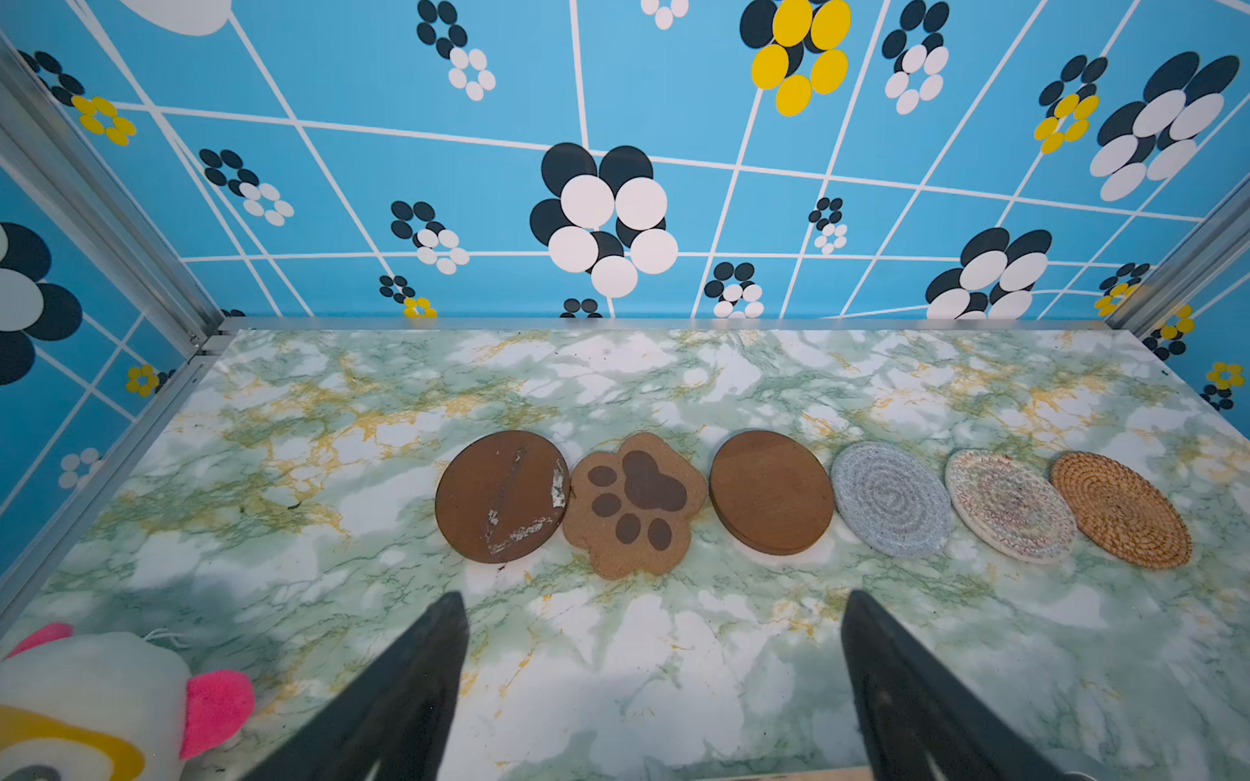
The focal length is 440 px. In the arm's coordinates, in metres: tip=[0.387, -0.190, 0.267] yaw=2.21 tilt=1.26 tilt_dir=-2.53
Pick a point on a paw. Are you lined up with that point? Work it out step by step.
Paw: pixel (640, 492)
Going straight down, the gripper lands at: (609, 759)
Error right in the picture: about 0.018 m
Error up in the picture: about 0.171 m
Picture right, in the arm's axes = (cos(yaw), sin(yaw)) = (cos(2.21), sin(2.21)) = (-0.597, 0.803)
Picture up, in the arm's axes = (-sin(yaw), cos(yaw)) = (-0.803, -0.597)
Move = error right * picture right + error up * picture up = 0.018 * (-0.597, 0.803) + 0.171 * (-0.803, -0.597) = (-0.148, -0.088) m
New position = tip + move = (0.387, -0.190) + (-0.148, -0.088) = (0.239, -0.278) m
Length of the move = sqrt((-0.148)^2 + (-0.088)^2) = 0.172 m
Lined up (within 0.02 m)? 0.172 >= 0.02, so no
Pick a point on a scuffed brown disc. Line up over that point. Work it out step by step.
Scuffed brown disc: pixel (501, 500)
Going straight down, the gripper lands at: (609, 759)
Error right in the picture: about -0.102 m
Error up in the picture: about 0.158 m
Picture right, in the arm's axes = (cos(yaw), sin(yaw)) = (cos(2.21), sin(2.21)) = (-0.597, 0.803)
Picture up, in the arm's axes = (-sin(yaw), cos(yaw)) = (-0.803, -0.597)
Move = error right * picture right + error up * picture up = -0.102 * (-0.597, 0.803) + 0.158 * (-0.803, -0.597) = (-0.066, -0.176) m
New position = tip + move = (0.387, -0.190) + (-0.066, -0.176) = (0.321, -0.366) m
Length of the move = sqrt((-0.066)^2 + (-0.176)^2) = 0.188 m
Lined up before the move (within 0.02 m)? 0.188 >= 0.02, so no
